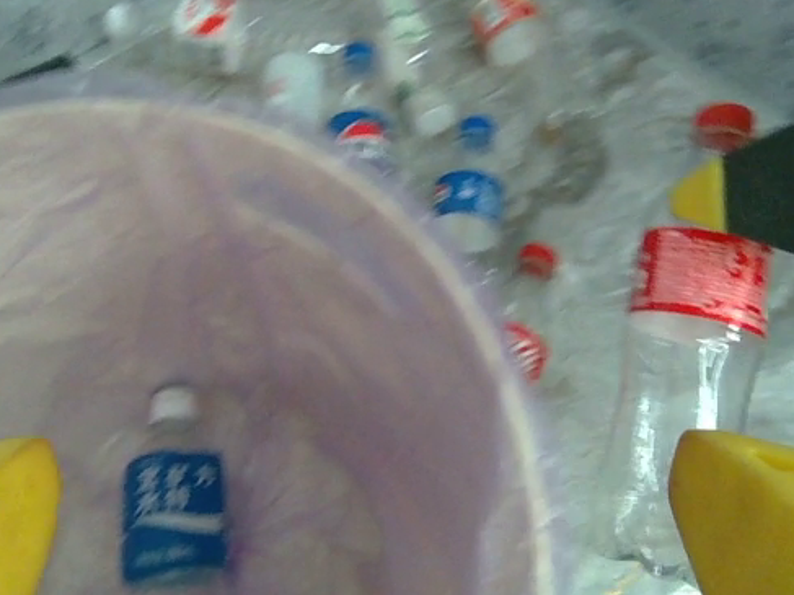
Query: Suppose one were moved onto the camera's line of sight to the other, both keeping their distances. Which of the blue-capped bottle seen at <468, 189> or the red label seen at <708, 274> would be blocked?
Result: the blue-capped bottle
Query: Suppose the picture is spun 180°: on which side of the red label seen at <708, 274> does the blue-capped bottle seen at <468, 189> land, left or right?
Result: right
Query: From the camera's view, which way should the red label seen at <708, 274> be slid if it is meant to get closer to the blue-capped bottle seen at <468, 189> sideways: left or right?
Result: left
